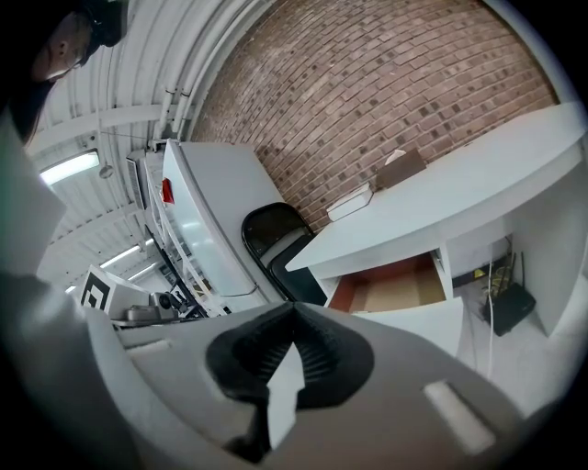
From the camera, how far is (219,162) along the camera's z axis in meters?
0.67

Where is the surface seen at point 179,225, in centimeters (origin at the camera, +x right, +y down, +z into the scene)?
(-73.7, -5.2, 74.8)

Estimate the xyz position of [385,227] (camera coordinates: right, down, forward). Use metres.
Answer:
(0.174, -0.012, 0.238)

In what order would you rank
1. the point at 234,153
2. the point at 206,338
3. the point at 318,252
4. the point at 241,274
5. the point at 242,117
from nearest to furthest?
the point at 206,338 → the point at 318,252 → the point at 241,274 → the point at 234,153 → the point at 242,117

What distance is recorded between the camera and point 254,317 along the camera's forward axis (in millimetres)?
82

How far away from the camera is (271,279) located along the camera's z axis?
0.58 meters

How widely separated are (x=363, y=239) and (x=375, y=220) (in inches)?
3.51

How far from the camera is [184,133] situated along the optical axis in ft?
4.47

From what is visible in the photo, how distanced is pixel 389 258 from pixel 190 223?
2.664 feet

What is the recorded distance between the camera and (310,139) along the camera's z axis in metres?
0.76

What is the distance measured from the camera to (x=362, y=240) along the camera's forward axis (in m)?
0.25

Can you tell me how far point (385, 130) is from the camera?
1.766 ft

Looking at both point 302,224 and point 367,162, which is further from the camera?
point 302,224

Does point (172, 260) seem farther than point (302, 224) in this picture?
Yes

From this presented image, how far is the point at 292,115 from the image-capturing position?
73.9cm

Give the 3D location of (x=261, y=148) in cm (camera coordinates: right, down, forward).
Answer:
(-25.0, -65.1, 95.3)

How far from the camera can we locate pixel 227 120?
100.8 cm

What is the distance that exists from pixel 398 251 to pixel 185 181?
0.78m

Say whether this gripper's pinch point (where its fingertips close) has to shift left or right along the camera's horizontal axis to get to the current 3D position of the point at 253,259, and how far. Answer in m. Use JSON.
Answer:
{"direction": "left", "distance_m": 0.174}

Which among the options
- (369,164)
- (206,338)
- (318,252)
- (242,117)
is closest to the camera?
(206,338)

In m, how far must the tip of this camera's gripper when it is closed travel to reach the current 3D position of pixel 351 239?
0.24

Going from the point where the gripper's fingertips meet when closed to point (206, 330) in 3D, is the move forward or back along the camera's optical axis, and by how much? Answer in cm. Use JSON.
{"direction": "back", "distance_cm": 5.0}

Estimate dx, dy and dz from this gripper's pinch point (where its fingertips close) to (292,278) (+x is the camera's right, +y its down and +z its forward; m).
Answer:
(0.000, 0.159, 0.525)

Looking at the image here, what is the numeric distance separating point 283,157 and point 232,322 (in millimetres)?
1011

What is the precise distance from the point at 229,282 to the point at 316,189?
73.8 centimetres

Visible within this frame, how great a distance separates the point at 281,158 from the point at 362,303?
96.2 centimetres

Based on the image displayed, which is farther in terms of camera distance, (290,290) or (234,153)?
(234,153)
